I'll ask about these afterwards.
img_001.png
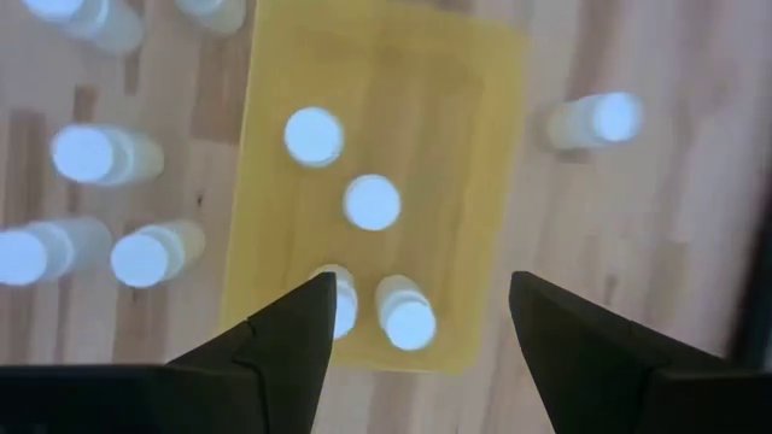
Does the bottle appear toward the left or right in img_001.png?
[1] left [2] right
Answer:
1
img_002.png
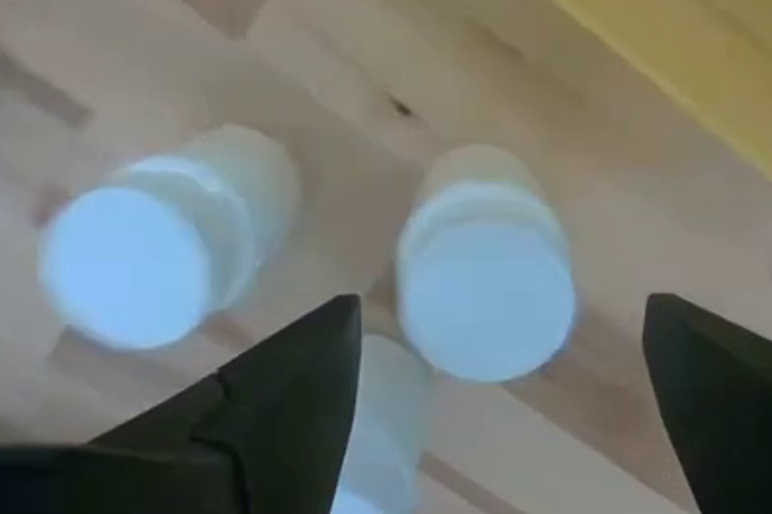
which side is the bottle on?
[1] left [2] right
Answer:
1
